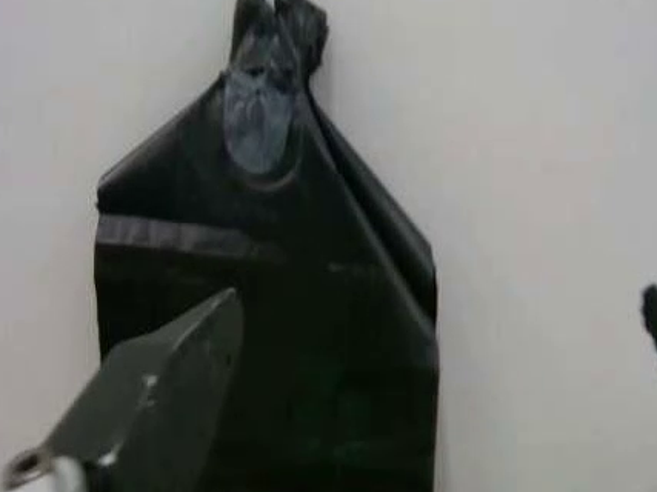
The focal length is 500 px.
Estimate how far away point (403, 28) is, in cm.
42.1
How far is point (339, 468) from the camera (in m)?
0.46
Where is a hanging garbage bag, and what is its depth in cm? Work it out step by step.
Location: (286, 375)
Edges: (97, 304), (436, 304)
Span in pixels = 436 - 97 = 339 px
True span ~ 29.8 cm
Distance from the camera = focal length * true span / span in pixels = 500 * 29.8 / 339 = 44.0 cm
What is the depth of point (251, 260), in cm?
43.0
